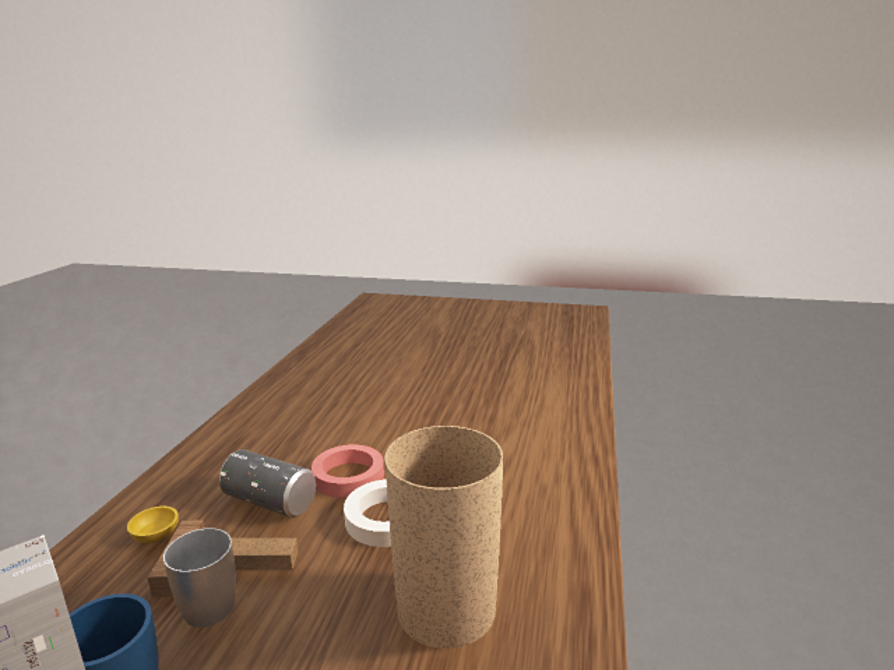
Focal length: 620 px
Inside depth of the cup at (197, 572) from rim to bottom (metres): 0.078
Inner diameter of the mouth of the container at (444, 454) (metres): 0.113
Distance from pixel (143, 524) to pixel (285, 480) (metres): 0.198
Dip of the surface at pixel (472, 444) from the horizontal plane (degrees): 90
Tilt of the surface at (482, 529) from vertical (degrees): 1
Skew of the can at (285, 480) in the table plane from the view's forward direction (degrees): 63
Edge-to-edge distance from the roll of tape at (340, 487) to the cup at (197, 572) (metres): 0.196
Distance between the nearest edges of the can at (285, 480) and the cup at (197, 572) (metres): 0.116
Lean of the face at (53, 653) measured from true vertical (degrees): 0
